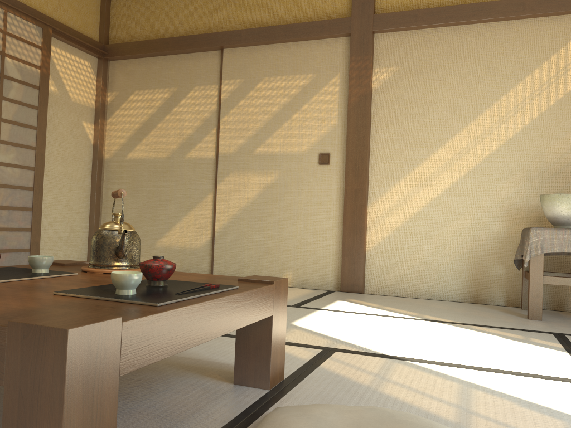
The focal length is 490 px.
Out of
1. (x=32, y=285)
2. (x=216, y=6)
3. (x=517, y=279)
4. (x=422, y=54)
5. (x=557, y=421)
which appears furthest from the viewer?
(x=216, y=6)

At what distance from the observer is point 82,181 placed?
5.06 m

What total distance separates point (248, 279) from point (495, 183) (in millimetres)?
2887

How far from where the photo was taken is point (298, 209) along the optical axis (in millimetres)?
4439

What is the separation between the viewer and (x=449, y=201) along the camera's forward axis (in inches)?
157

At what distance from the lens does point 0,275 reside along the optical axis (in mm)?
1458

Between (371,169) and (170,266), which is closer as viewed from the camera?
(170,266)

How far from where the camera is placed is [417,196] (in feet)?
13.4

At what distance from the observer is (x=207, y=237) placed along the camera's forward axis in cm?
479

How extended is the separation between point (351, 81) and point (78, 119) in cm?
276

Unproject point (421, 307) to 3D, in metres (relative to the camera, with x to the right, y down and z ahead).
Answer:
(0.96, 0.66, 3.49)

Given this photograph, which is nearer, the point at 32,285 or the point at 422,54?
the point at 32,285

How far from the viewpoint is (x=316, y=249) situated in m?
4.37

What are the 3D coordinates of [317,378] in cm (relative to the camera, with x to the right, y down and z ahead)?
(11, 58, 173)

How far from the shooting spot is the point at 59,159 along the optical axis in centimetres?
478

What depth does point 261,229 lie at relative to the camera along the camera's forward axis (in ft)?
15.0

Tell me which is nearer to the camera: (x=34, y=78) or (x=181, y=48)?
(x=34, y=78)

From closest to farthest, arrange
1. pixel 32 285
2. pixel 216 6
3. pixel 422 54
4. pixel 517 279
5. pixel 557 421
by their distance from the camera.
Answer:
1. pixel 32 285
2. pixel 557 421
3. pixel 517 279
4. pixel 422 54
5. pixel 216 6

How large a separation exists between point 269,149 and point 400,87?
128 cm

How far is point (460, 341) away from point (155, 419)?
1.65 meters

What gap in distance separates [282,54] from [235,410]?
375 centimetres

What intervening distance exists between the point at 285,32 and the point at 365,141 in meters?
1.27

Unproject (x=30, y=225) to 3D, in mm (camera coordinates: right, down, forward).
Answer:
(-2250, 101, 4372)
